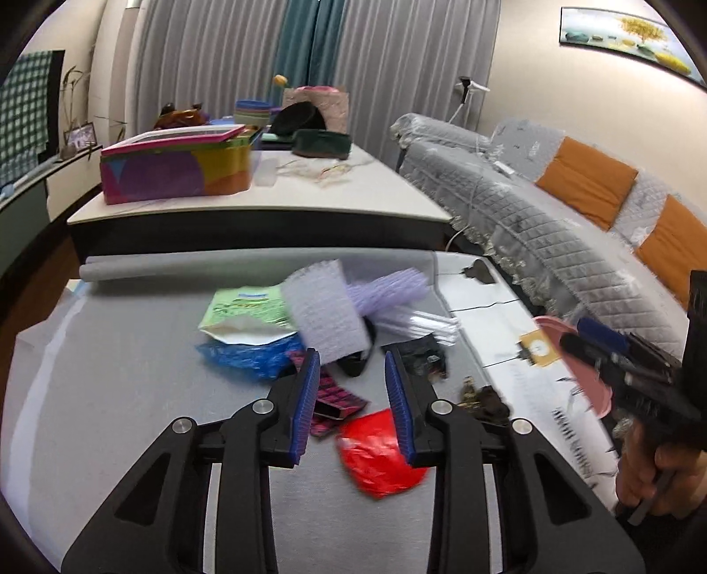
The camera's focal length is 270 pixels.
1. Could you tell me how far apart the spot at pixel (301, 516) and the spot at pixel (138, 298) really are (inches)? No need to be exact. Tell me briefly.
Close to 12 in.
2. Which is closer to the camera if you compare the spot at pixel (210, 328) and the spot at pixel (148, 126)? Tell me briefly.
the spot at pixel (210, 328)
3. What's the z-distance of the pink-black packet from the camera (inches)? No need to be exact. Tell me briefly.
It's roughly 8 in from the lens.
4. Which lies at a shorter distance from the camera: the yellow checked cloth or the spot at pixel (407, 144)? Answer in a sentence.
I can't answer that: there isn't a yellow checked cloth in the photo.
5. Q: distance between the spot at pixel (283, 349) and the grey sofa at pixel (553, 221) (inches)? No need to be exact. Tell me briefly.
Straight line: 33 in.
6. Where in the image do you see a red wrapper, and how far from the camera (in inches)?
(380, 455), 7 in
7. is there a colourful box here
Yes
